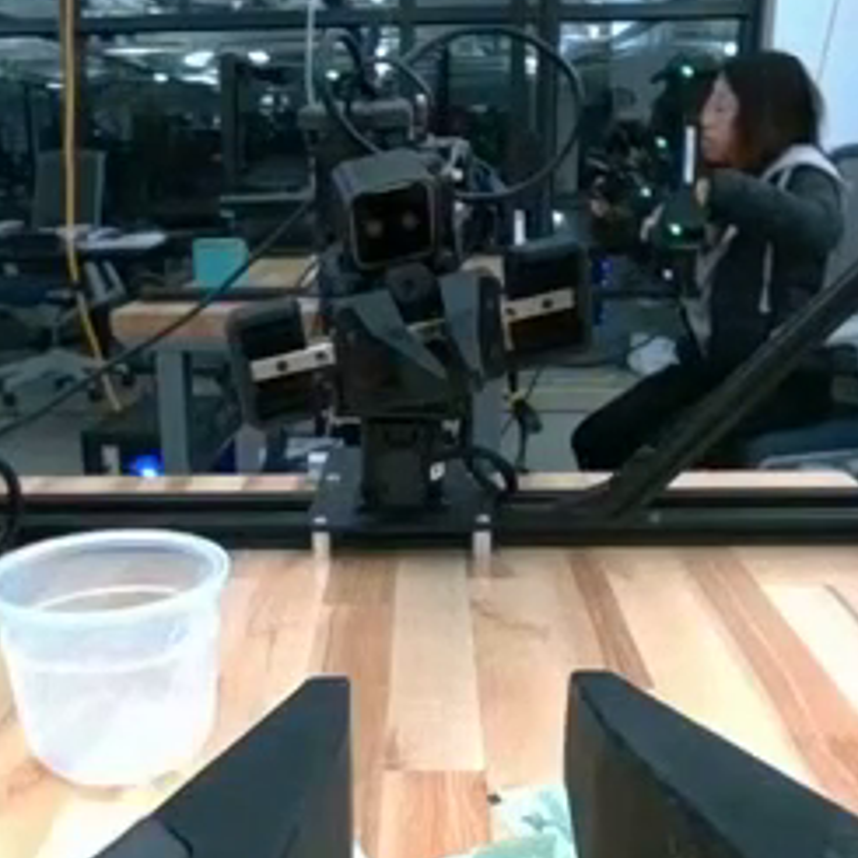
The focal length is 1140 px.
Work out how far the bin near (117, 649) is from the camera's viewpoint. approx. 453 millimetres
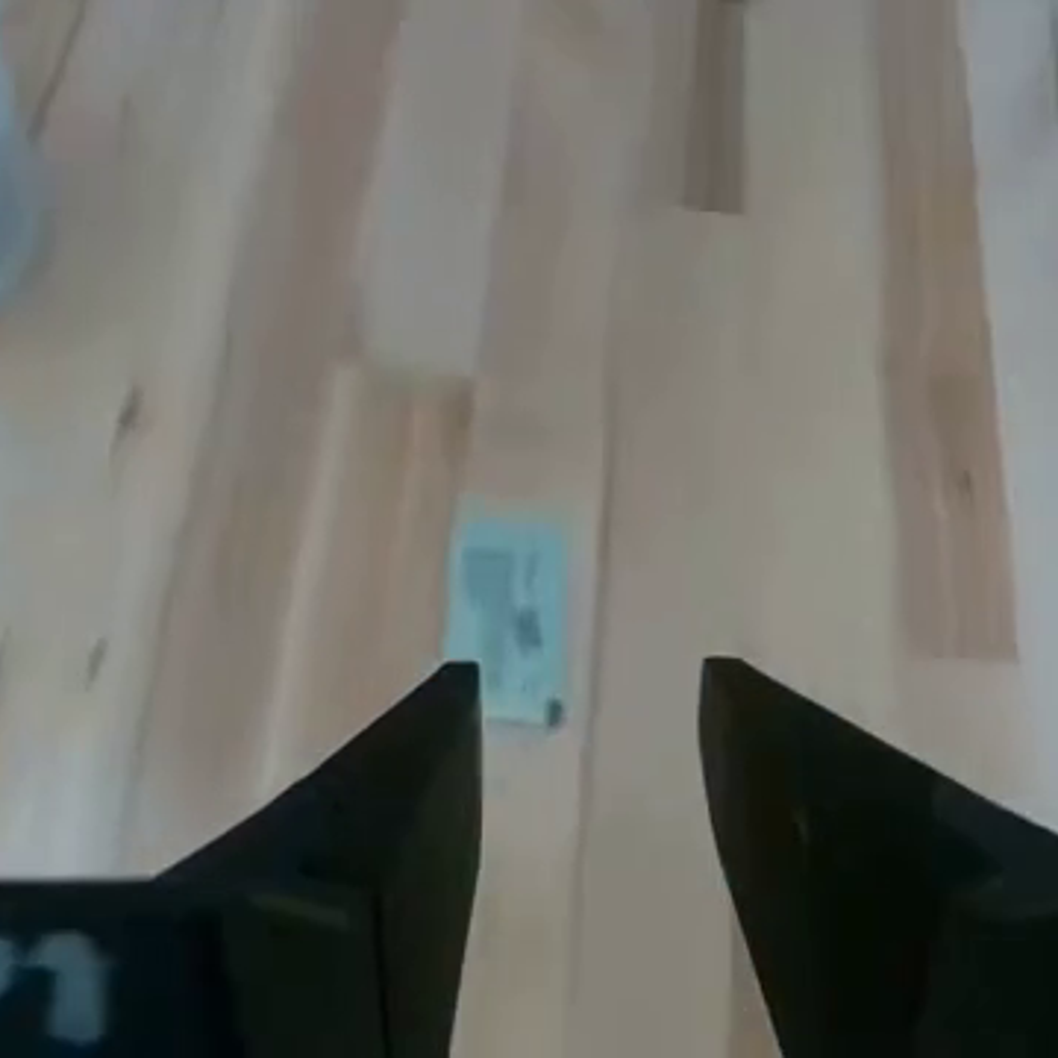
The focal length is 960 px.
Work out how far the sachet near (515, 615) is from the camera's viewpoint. approx. 278 millimetres
